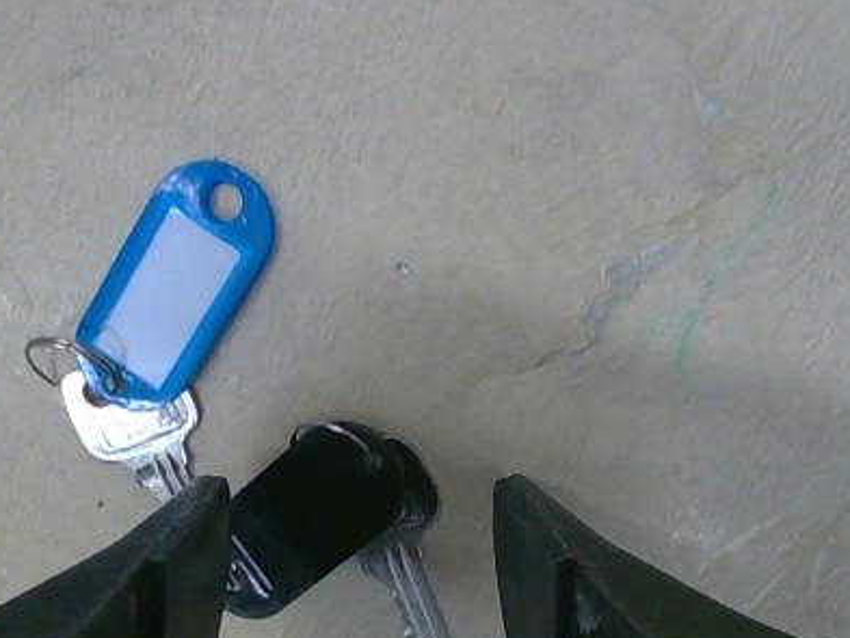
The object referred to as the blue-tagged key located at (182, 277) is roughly 49 millimetres long.
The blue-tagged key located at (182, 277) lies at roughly 147 millimetres from the camera.
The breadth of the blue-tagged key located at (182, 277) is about 23 millimetres.
